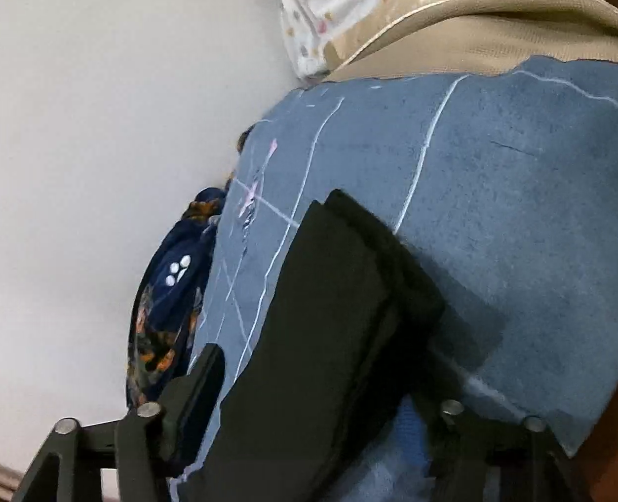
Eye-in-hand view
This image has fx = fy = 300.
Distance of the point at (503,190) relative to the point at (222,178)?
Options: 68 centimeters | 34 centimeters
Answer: 68 centimeters
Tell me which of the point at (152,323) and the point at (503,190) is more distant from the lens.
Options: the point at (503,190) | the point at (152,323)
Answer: the point at (152,323)
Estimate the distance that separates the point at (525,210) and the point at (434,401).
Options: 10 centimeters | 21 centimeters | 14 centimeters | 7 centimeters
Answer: 7 centimeters
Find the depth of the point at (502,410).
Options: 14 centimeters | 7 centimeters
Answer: 7 centimeters
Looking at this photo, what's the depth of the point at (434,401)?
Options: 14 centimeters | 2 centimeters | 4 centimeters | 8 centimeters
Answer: 8 centimeters
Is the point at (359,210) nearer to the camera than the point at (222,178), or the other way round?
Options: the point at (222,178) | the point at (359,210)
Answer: the point at (359,210)
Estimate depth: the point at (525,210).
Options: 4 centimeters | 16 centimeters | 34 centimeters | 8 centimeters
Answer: 8 centimeters
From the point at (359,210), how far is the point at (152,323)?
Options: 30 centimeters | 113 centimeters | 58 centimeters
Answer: 58 centimeters
